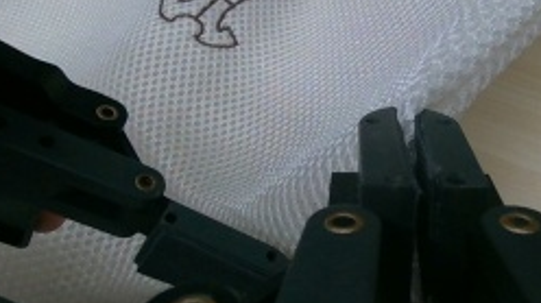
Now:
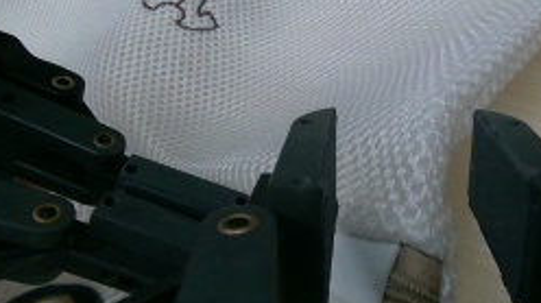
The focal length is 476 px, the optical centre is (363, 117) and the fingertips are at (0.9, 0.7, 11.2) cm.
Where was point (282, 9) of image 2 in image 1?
[302, 27]
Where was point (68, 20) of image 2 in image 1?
[78, 24]
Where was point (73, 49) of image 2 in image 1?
[83, 57]
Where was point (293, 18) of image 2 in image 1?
[312, 37]
